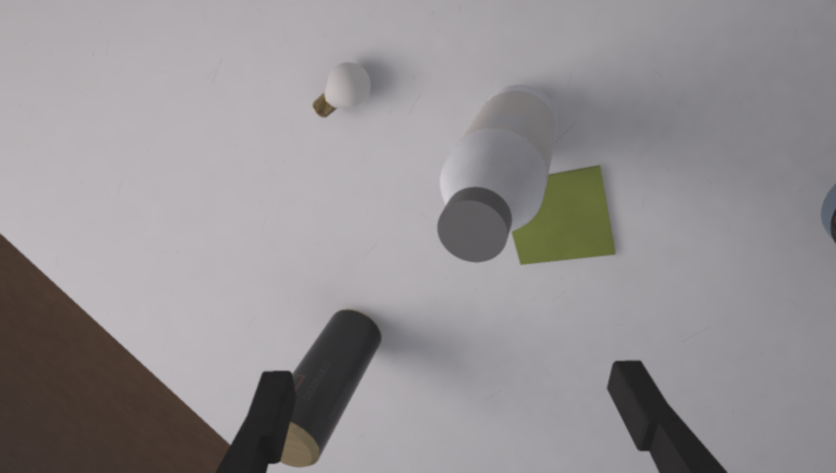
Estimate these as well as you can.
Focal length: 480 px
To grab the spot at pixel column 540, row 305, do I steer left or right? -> Right
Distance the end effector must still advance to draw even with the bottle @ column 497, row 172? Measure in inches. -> 4.5 in
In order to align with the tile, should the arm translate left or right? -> Right
